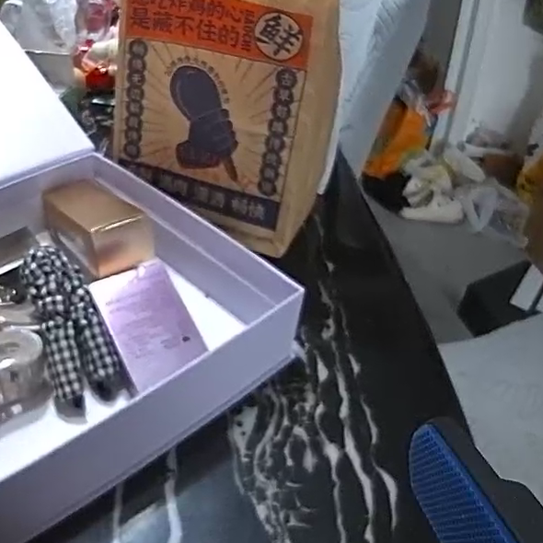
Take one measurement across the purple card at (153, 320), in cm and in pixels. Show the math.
Real span ≈ 4.7 cm
Edges: (114, 339), (184, 306)
Span in the image = √((184 - 114)² + (339 - 306)²) = 77 px
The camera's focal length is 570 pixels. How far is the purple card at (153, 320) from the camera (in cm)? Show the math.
Depth = focal length · real span / span in the image = 570 · 4.7 / 77 = 34.8 cm
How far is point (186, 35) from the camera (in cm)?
37.5
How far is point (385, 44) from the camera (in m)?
0.591
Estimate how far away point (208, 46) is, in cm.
37.2
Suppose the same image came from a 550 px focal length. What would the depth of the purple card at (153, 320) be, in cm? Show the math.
Depth = focal length · real span / span in the image = 550 · 4.7 / 77 = 33.6 cm
